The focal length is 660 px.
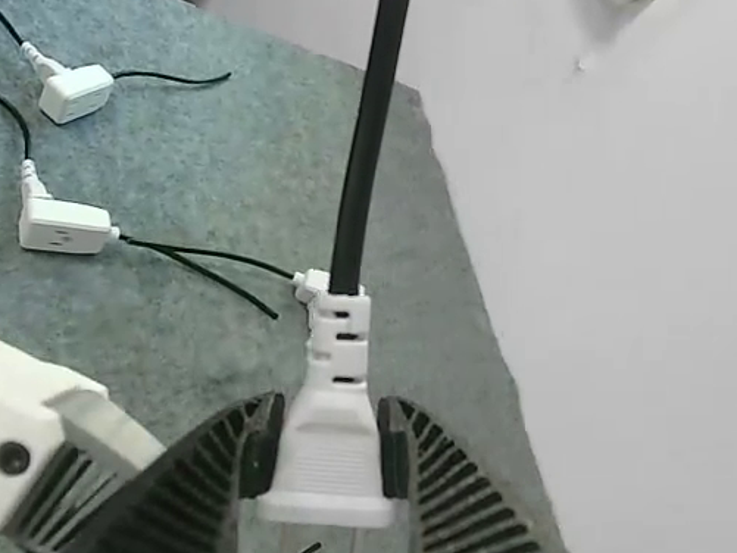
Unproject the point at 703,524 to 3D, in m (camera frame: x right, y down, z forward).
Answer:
(0.234, 0.173, 0.460)

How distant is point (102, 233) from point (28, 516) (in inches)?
13.41

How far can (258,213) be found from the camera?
1.730ft

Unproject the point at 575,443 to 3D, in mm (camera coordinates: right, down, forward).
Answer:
(172, 139, 547)

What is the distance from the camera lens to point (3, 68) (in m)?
0.465

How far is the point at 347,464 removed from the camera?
0.125 metres

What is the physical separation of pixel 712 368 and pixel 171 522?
0.463m

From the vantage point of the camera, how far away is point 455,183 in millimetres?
688

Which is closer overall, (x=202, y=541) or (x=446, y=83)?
(x=202, y=541)

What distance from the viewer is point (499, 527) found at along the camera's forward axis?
9.1 cm

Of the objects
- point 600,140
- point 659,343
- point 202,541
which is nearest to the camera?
point 202,541

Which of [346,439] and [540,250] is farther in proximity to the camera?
[540,250]

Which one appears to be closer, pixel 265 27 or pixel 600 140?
pixel 600 140

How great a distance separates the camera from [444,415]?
537 mm

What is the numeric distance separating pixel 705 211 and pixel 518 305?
0.182 m

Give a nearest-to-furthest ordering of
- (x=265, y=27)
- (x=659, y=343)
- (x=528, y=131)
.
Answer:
(x=659, y=343) → (x=528, y=131) → (x=265, y=27)

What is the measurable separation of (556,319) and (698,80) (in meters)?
0.215

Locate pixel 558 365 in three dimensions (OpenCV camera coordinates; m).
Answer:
(0.163, 0.077, 0.569)

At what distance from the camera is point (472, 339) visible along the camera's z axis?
1.972 ft

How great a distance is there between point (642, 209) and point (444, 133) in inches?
9.90

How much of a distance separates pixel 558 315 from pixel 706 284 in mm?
129

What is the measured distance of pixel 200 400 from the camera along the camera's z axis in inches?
16.70

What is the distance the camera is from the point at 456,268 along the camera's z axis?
638mm
